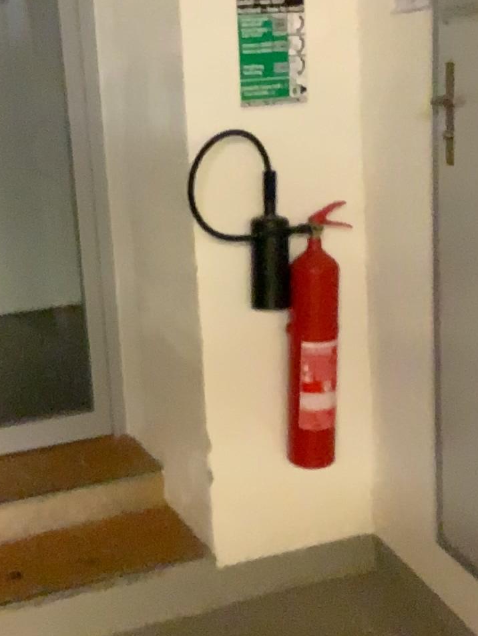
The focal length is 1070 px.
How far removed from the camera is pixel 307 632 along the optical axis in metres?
2.96

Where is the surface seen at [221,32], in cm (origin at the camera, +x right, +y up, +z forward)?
(-4, 75, 280)

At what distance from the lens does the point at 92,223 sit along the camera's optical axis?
3.52 meters

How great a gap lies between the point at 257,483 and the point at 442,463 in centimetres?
59

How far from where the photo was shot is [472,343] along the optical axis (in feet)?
8.16

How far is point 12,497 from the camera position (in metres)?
3.33

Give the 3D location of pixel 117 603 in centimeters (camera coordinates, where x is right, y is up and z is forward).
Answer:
(-34, -79, 298)

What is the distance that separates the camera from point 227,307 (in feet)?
9.66

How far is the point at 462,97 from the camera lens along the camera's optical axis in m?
2.41

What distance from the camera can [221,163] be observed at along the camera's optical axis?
112 inches

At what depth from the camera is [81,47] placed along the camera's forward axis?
3.36 meters

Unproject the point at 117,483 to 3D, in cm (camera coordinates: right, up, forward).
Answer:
(-39, -53, 346)

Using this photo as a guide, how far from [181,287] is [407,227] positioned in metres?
0.68

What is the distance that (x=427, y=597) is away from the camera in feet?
9.74
